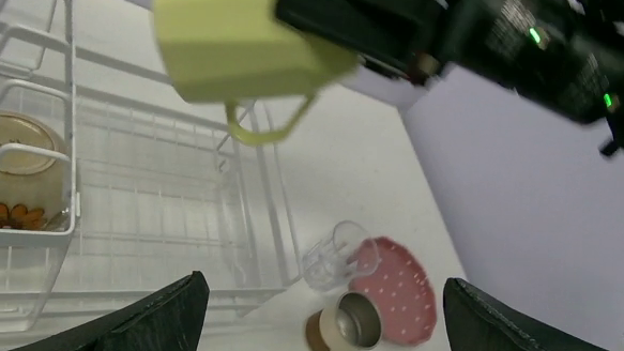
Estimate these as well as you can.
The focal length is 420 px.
Is the dish rack at (169, 199) supposed to come closer to the camera or go farther from the camera to get to the mug at (227, 50)? Answer in JSON.
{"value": "closer"}
Toward the dish rack at (169, 199) in the image: is the mug at (227, 50) moved up or down? Answer in JSON.
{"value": "down"}
Horizontally, is the gripper to the left or right of the dish rack at (169, 199) in the frame? Answer in JSON.
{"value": "right"}
is the mug at (227, 50) left of my fingertips? Answer in JSON.
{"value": true}
